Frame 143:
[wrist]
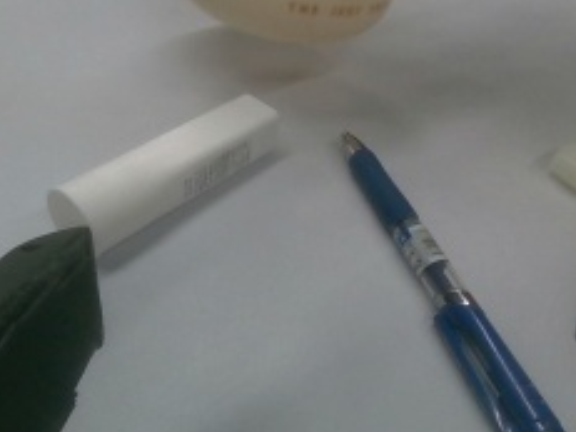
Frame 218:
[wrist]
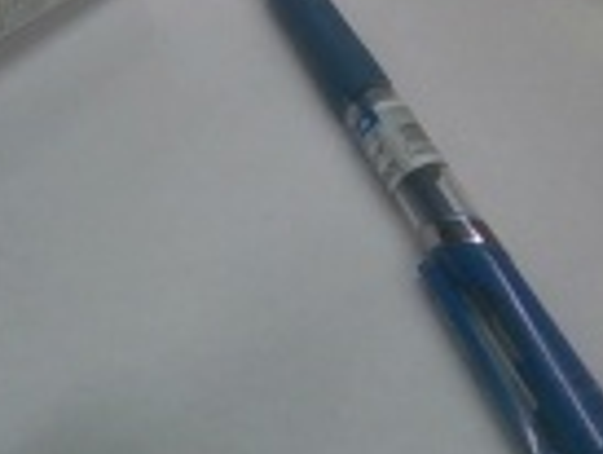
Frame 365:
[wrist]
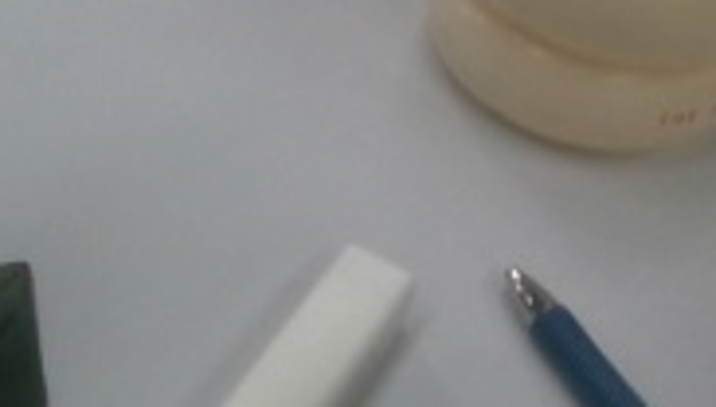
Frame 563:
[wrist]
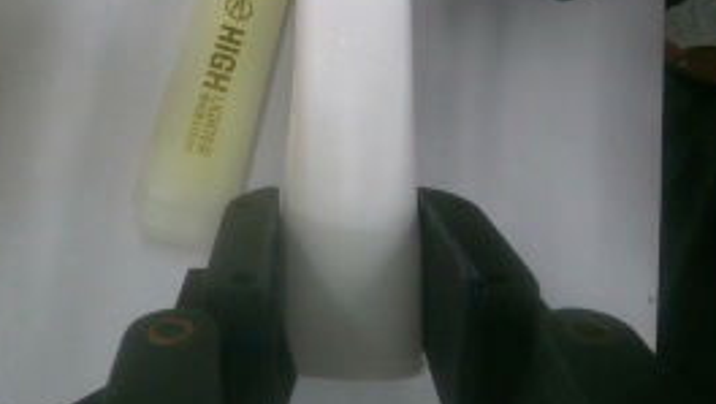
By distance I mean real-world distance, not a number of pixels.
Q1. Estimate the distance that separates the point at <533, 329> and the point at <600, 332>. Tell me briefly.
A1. Roughly 0.008 m in a straight line.

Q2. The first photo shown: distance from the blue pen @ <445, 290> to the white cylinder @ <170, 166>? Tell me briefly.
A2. It comes to 0.099 m.

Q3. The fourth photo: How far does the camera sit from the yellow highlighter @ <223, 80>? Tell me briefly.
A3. Roughly 0.148 m.

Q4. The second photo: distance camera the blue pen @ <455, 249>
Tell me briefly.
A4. Maybe 0.172 m.

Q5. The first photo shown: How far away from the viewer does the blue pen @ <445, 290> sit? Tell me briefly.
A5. About 0.174 m from the camera.

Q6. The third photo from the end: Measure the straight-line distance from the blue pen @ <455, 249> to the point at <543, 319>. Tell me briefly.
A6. I'd say 0.018 m.

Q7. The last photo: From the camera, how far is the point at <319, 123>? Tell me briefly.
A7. Its depth is about 0.083 m.

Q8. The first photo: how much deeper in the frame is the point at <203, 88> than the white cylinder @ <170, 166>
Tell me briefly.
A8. 0.070 m behind.

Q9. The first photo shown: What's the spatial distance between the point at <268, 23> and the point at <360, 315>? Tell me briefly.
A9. About 0.116 m.

